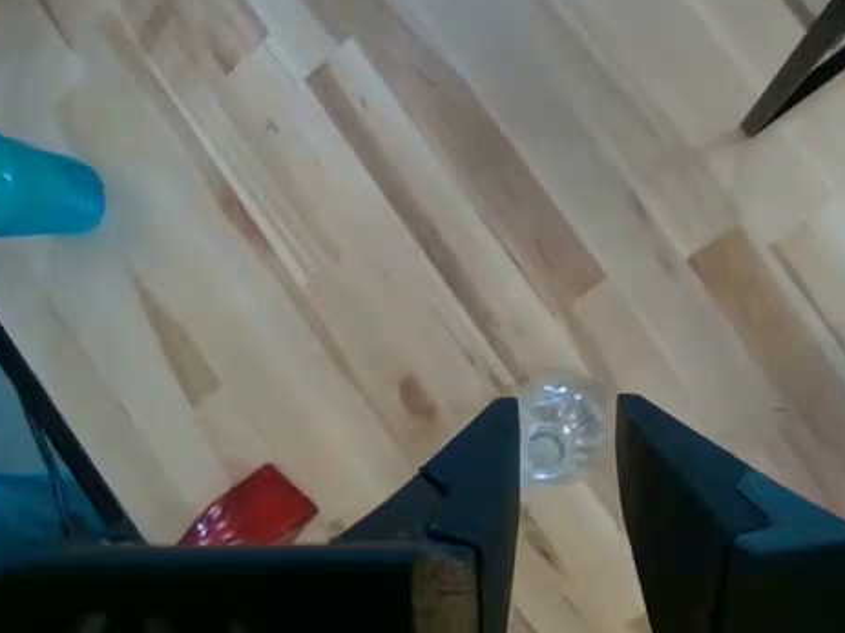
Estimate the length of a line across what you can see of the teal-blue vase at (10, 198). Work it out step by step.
Actual size: about 6.2 cm
Edges: (10, 139), (10, 236)
Size in pixels = 236 - 139 = 97 px
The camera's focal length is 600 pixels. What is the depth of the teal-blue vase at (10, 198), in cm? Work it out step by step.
Depth = focal length * actual size / size in pixels = 600 * 6.2 / 97 = 38.4 cm
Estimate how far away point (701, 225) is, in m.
0.363
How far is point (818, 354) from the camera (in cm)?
35.6
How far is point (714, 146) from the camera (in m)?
0.358
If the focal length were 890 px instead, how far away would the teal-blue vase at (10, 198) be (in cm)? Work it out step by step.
Depth = focal length * actual size / size in pixels = 890 * 6.2 / 97 = 56.9 cm
